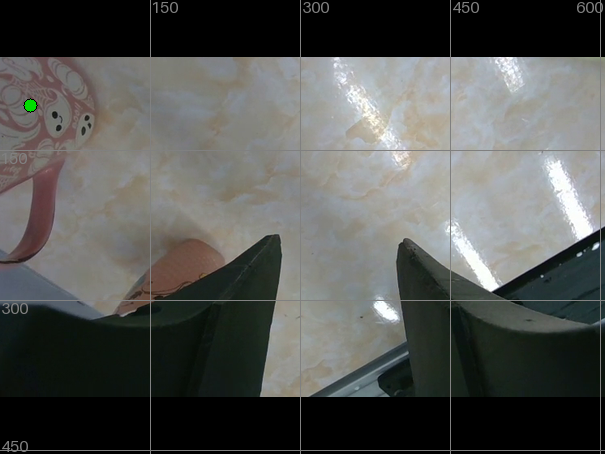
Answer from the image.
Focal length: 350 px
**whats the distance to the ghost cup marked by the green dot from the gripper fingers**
7.5 in

